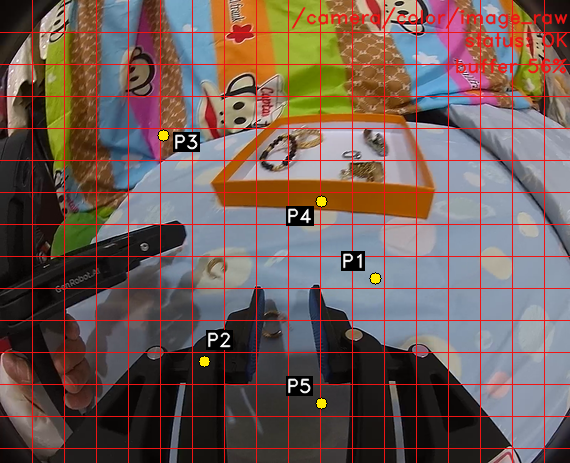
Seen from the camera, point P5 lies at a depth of 93 millimeters.
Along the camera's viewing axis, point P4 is 187 millimeters out.
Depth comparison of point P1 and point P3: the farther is point P3.
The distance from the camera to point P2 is 62 millimeters.
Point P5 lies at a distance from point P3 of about 634 millimeters.
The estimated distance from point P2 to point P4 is 156 millimeters.
